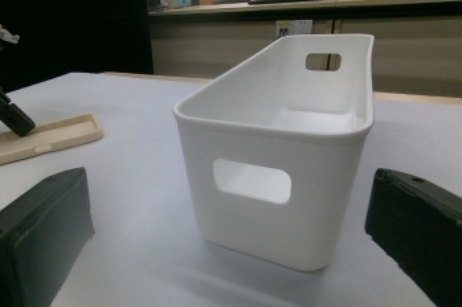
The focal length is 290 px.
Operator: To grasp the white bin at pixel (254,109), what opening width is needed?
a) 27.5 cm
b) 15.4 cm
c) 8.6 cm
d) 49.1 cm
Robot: c
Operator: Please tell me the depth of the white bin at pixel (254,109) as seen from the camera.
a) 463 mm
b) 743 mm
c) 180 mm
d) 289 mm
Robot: d
